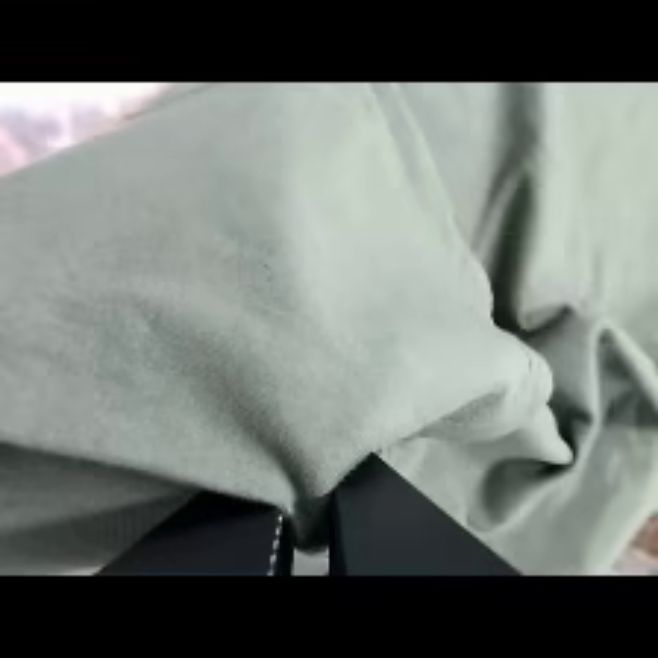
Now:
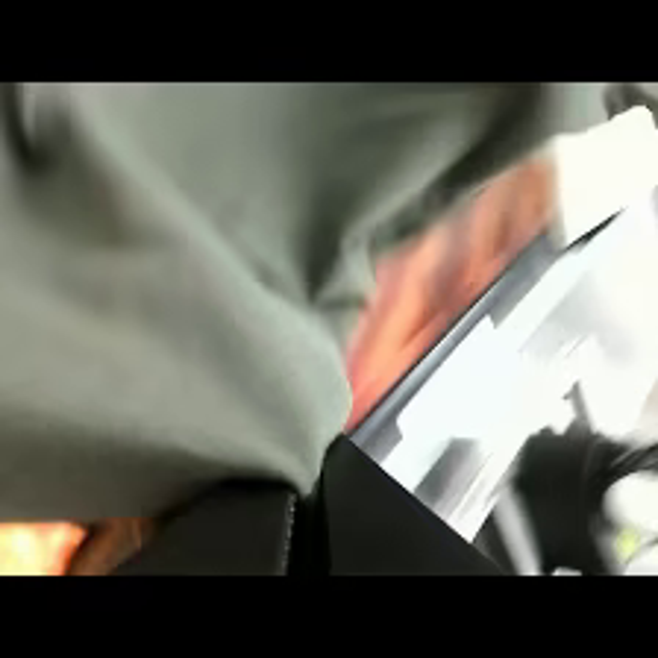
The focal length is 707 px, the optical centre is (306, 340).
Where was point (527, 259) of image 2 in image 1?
out of view
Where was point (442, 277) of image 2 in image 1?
out of view
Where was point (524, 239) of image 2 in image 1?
out of view
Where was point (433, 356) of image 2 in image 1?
out of view
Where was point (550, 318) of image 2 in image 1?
out of view
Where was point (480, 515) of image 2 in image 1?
out of view
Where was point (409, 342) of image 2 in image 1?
out of view
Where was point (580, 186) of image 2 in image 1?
out of view
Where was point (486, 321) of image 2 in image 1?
out of view
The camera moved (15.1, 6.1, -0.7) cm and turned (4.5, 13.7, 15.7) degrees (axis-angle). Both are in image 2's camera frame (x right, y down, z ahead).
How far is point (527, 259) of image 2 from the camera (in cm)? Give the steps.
Match in image 1: out of view, so can't triangulate
Depth: about 74.6 cm
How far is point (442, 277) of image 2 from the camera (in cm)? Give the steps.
Match in image 1: out of view, so can't triangulate
Depth: about 63.7 cm
